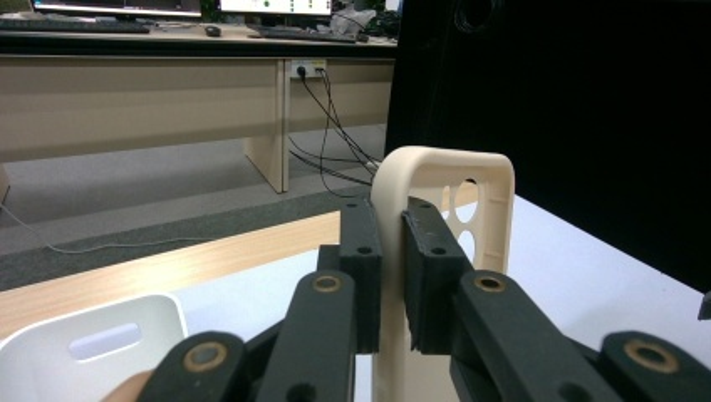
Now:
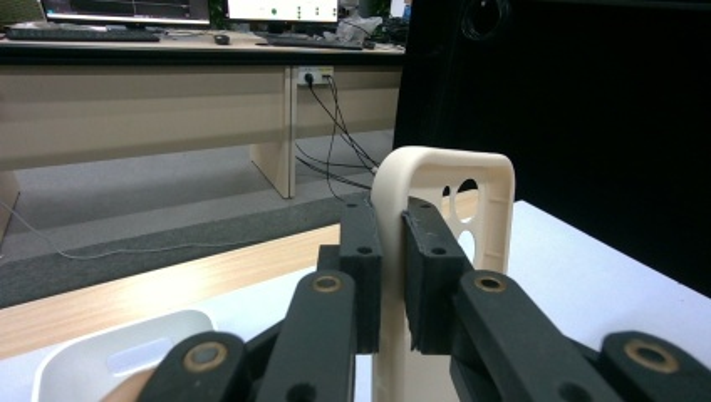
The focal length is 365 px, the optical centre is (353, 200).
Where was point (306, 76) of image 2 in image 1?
[298, 69]
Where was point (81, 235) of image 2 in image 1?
[71, 229]
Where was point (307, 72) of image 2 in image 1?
[300, 66]
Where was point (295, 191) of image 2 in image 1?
[289, 186]
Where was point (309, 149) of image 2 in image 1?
[303, 144]
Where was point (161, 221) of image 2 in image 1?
[153, 216]
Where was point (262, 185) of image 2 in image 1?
[256, 179]
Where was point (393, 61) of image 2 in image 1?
[385, 54]
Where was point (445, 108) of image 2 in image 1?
[438, 101]
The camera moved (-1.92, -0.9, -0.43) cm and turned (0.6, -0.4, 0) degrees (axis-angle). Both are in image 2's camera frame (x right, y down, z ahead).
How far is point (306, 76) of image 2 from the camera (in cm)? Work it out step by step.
Same point in image 1: (298, 69)
Lens distortion: small
Without the rotation = (298, 69) rotated by (-0.6, 0.4, 0) degrees = (301, 73)
Disparity in x = 301 - 306 = -5 px, too small to triangulate
Estimated depth ≈ 163.3 cm
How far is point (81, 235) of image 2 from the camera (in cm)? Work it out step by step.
Same point in image 1: (71, 229)
Lens distortion: small
Without the rotation = (71, 229) rotated by (-0.6, 0.4, 0) degrees = (75, 233)
Disparity in x = 75 - 81 = -6 px, too small to triangulate
Estimated depth ≈ 150.9 cm
